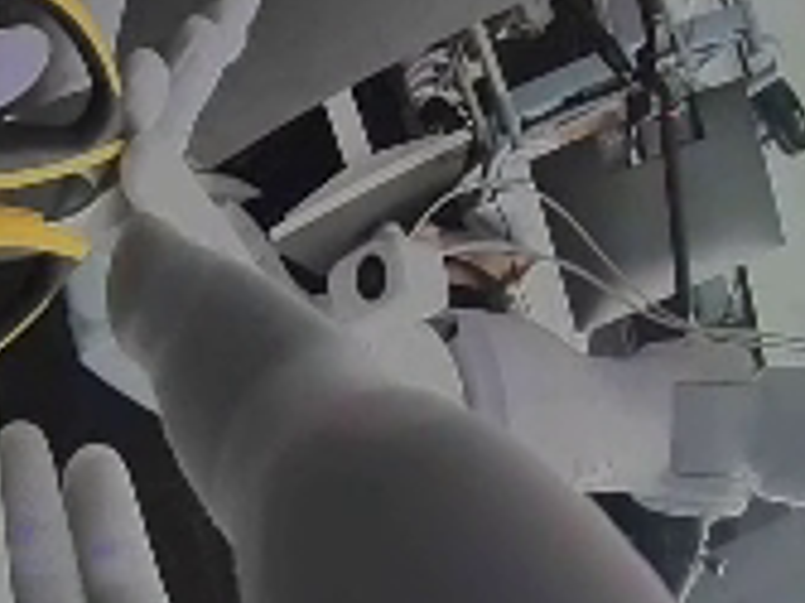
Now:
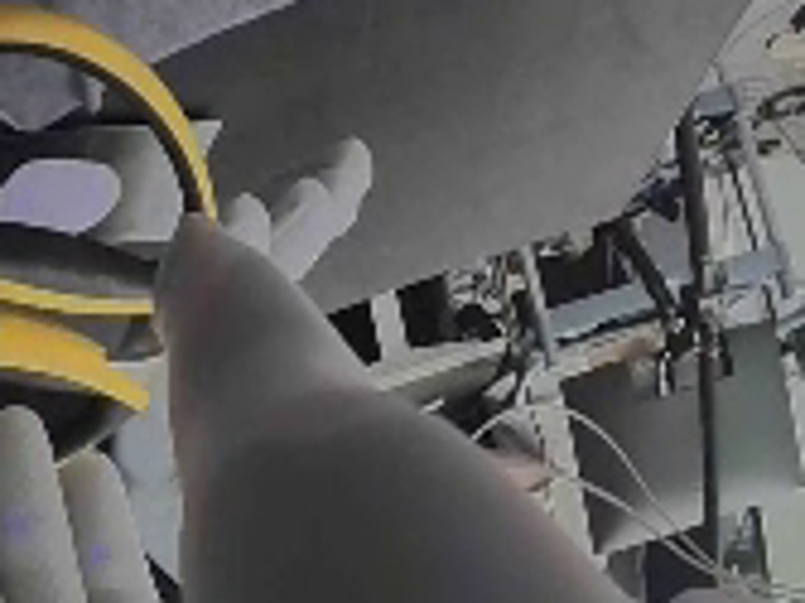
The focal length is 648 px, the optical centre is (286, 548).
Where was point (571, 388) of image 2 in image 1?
[541, 168]
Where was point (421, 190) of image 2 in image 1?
out of view
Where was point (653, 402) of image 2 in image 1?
[624, 173]
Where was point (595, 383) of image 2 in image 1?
[565, 161]
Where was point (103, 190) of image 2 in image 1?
[29, 56]
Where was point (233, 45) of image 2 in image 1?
out of view
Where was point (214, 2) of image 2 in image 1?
out of view
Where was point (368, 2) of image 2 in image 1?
out of view
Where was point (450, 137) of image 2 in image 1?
out of view
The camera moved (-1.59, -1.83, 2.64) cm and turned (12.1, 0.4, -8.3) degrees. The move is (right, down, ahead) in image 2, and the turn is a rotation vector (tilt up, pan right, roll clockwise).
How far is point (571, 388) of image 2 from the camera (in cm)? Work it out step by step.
In image 1: (541, 168)
Lens distortion: too large to triangulate
Depth by eye ≈ 135.0 cm
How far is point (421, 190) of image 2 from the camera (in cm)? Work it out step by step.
In image 1: out of view, so can't triangulate
Depth by eye ≈ 49.7 cm
